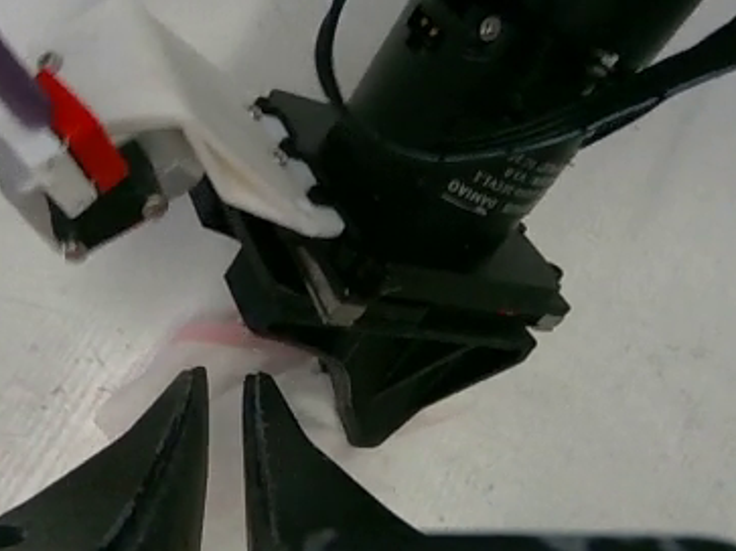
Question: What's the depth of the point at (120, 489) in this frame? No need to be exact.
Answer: 84 millimetres

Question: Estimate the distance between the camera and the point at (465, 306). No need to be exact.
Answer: 215 millimetres

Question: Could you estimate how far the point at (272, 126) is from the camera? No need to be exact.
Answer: 213 millimetres

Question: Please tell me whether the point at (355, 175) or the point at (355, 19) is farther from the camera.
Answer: the point at (355, 19)

